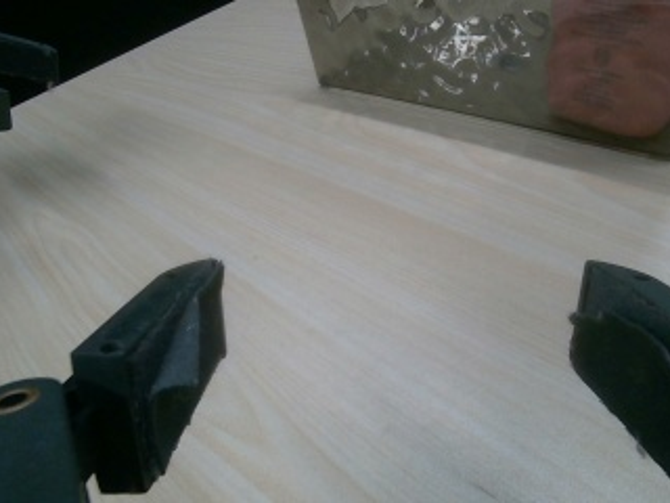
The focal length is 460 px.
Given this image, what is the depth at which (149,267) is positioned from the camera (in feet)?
0.83

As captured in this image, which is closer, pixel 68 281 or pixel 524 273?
pixel 524 273

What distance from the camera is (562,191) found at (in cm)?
22.3

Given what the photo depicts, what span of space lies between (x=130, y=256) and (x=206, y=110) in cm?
17.0

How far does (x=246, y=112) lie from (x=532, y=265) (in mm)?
259

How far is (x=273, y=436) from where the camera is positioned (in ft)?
0.55

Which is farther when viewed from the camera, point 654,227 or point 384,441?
point 654,227

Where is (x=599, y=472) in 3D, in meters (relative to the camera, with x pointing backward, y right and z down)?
(-0.134, 0.081, 0.067)

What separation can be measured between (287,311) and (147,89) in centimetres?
34.0

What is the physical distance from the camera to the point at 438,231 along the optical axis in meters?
0.22

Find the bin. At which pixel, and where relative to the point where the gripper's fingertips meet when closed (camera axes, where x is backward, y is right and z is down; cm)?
[455, 53], offset (-15.2, 5.7, -12.3)

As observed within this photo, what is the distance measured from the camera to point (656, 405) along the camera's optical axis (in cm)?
7.1

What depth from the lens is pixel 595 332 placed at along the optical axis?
0.285 ft

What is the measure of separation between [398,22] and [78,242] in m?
0.24

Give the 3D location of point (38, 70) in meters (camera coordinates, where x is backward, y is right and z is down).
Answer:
(-0.323, -0.205, -0.126)

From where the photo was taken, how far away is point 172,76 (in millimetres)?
458

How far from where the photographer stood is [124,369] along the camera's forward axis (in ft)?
0.21

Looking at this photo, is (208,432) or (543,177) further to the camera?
(543,177)
